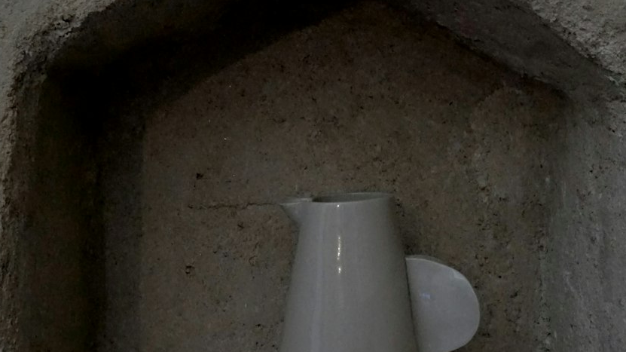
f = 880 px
the pitcher handle near (440,305) span across (cm) ... 5
estimated depth of the white ceramic pitcher near (360,335) (cm) ... 70
distance between the white ceramic pitcher near (360,335) and the pitcher handle near (440,305) (cm) ... 8
the pitcher handle near (440,305) overall length (cm) ... 8
